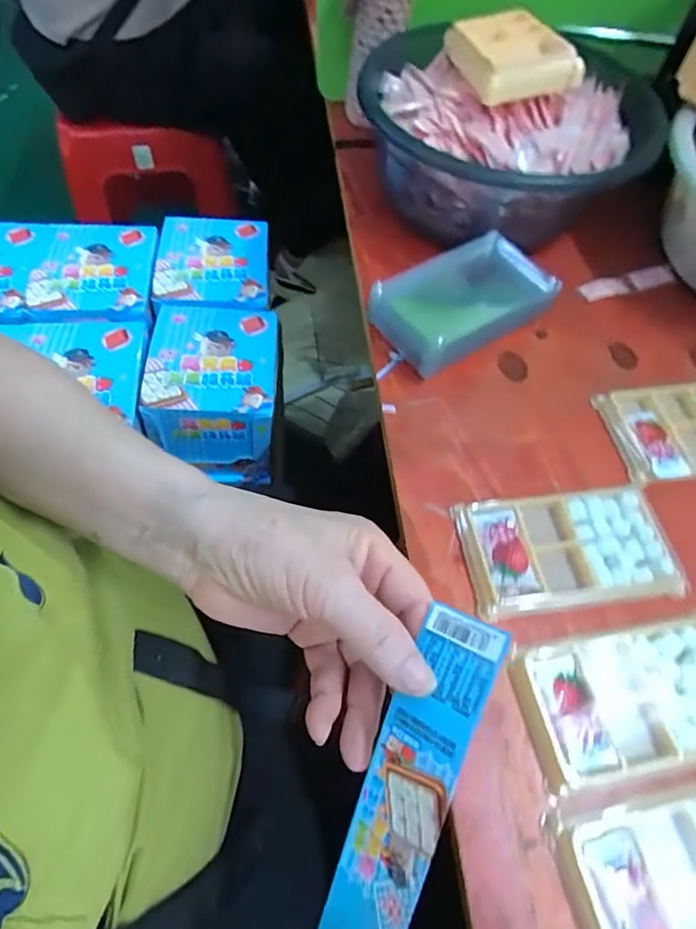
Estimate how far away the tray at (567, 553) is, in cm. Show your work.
Endpoints: (466, 568), (667, 541)
True size ≈ 13.6 cm
Size in pixels = √((667 - 466)² + (568 - 541)²) = 203 px
Focal length ≈ 520 px
Distance = focal length × true size / size in pixels = 520 × 13.6 / 203 = 34.8 cm
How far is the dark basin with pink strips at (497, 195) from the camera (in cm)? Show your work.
Endpoints: (364, 117), (667, 117)
True size ≈ 29.3 cm
Size in pixels = 667 - 364 = 303 px
Distance = focal length × true size / size in pixels = 520 × 29.3 / 303 = 50.3 cm
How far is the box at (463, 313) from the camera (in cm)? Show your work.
Endpoints: (388, 344), (534, 263)
True size ≈ 14.1 cm
Size in pixels = √((534 - 388)² + (344 - 263)²) = 167 px
Distance = focal length × true size / size in pixels = 520 × 14.1 / 167 = 43.9 cm
